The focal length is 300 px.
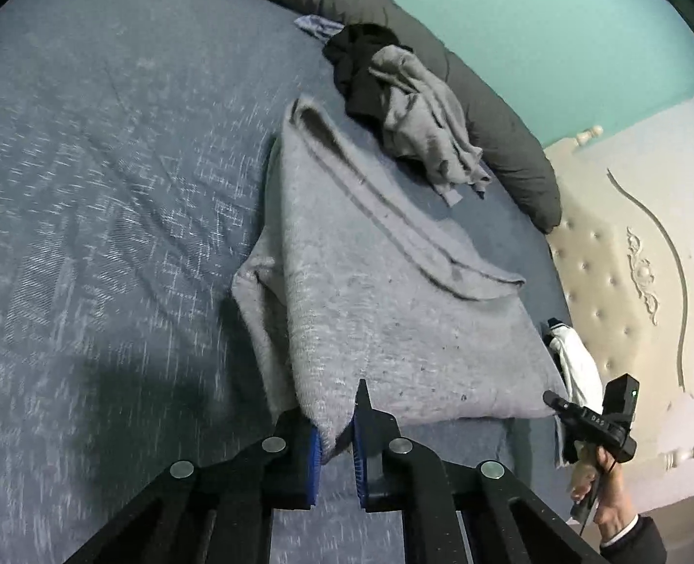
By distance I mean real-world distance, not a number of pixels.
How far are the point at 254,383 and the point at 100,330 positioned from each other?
0.317ft

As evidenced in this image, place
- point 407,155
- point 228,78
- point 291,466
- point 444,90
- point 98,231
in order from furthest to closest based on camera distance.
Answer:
point 444,90, point 407,155, point 228,78, point 98,231, point 291,466

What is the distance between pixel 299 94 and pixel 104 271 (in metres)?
0.30

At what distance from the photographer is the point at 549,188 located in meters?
0.89

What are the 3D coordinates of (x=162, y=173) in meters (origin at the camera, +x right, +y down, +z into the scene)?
(-0.125, -0.078, 0.171)

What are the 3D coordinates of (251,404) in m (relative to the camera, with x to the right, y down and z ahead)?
(-0.056, 0.071, 0.162)

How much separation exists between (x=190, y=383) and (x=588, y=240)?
4.236 ft

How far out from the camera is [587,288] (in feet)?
2.84

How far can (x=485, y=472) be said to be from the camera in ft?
0.21

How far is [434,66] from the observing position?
57.9 centimetres

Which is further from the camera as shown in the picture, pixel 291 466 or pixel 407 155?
pixel 407 155

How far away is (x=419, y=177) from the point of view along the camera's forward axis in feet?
1.50

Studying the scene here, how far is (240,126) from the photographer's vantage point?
23.7 cm

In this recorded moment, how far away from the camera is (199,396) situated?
0.14 metres

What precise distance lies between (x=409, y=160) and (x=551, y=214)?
2.720ft

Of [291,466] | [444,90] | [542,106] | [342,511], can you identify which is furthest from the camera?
[542,106]

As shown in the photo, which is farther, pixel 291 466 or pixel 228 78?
pixel 228 78

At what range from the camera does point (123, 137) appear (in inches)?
6.10

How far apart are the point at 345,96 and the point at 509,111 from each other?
725mm

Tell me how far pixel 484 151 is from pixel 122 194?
903mm

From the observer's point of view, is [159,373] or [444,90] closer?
[159,373]

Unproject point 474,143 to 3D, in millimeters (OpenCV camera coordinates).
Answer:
(370, -411, 762)

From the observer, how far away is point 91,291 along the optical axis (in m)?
0.12
